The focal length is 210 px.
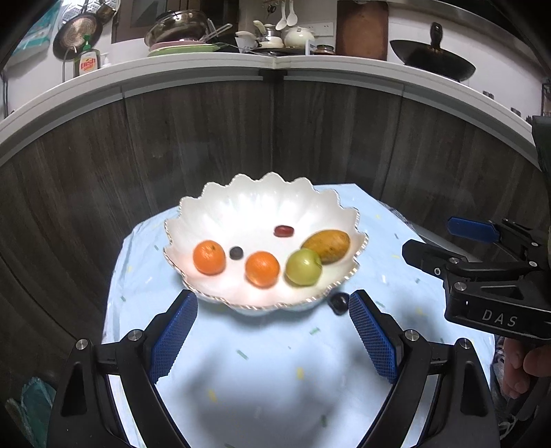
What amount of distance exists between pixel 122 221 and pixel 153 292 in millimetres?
233

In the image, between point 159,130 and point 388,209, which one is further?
point 388,209

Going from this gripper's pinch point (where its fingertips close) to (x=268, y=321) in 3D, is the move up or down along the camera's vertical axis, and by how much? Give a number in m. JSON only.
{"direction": "down", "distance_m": 0.070}

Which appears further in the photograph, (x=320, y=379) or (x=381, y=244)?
(x=381, y=244)

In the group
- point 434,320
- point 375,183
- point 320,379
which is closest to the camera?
point 320,379

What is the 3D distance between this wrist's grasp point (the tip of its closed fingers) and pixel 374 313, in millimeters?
65

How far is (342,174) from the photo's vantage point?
0.551m

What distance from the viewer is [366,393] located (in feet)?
0.529

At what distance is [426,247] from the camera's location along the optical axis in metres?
0.113

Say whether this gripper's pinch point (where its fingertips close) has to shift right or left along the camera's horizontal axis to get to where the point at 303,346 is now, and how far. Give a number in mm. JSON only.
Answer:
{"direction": "right", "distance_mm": 34}

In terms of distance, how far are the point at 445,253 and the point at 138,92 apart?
499mm

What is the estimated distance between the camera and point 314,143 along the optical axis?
557 mm

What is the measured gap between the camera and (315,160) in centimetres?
58.5

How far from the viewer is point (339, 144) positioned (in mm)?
508

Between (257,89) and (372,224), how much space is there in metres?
0.473

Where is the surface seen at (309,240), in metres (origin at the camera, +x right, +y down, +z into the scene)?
(0.052, 0.008, 0.297)

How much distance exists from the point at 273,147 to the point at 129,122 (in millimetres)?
466

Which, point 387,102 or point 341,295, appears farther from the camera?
point 387,102

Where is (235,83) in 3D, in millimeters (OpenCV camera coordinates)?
(-96, -387, 439)

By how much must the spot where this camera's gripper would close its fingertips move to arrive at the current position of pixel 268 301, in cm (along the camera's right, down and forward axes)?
(-0.5, 4.7, 12.0)

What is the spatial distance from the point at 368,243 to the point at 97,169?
527 millimetres

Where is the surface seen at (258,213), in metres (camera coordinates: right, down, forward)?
(-0.027, -0.037, 0.384)

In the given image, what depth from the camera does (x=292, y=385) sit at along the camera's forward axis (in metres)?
0.177

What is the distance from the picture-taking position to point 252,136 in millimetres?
576

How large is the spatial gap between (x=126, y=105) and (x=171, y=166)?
183 mm

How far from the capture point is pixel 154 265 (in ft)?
0.960

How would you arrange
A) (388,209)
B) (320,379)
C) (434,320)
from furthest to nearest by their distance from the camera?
(388,209) > (434,320) > (320,379)
